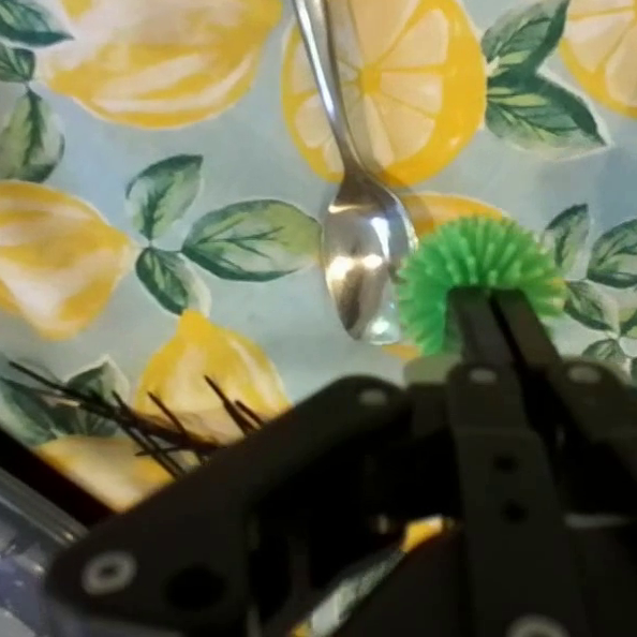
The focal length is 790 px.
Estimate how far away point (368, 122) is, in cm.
28.6
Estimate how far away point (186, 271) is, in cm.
31.3
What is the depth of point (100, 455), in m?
0.333
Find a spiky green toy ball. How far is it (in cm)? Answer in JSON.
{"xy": [478, 252], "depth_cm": 17.3}
